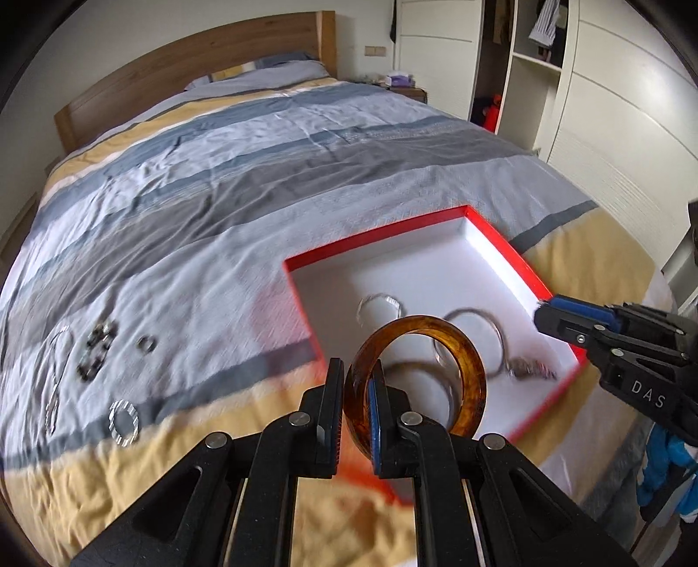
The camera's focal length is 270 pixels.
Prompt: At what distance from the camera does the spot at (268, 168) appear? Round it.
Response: Its depth is about 0.40 meters.

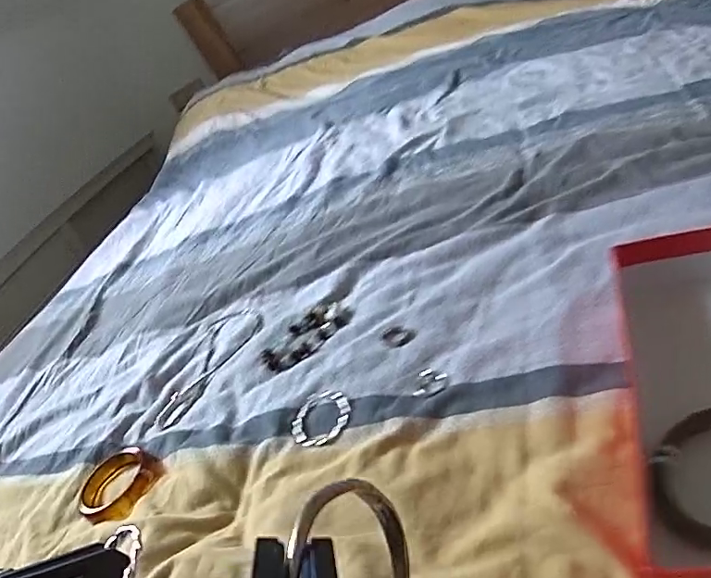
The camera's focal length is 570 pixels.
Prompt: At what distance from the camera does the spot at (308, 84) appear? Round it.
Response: Its depth is about 1.50 meters.

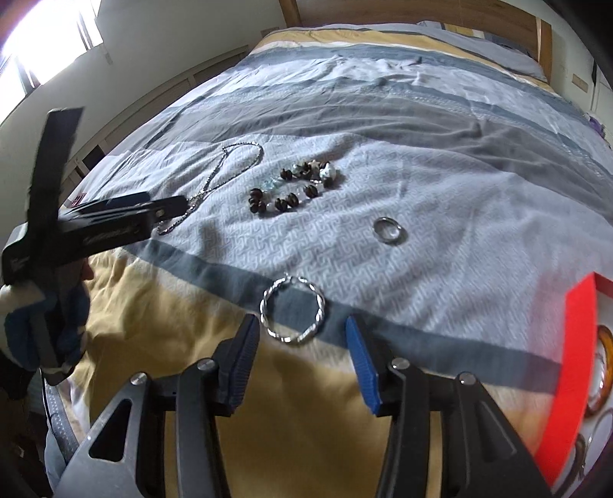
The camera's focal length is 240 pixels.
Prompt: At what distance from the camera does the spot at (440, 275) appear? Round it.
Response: Its depth is about 0.13 meters.

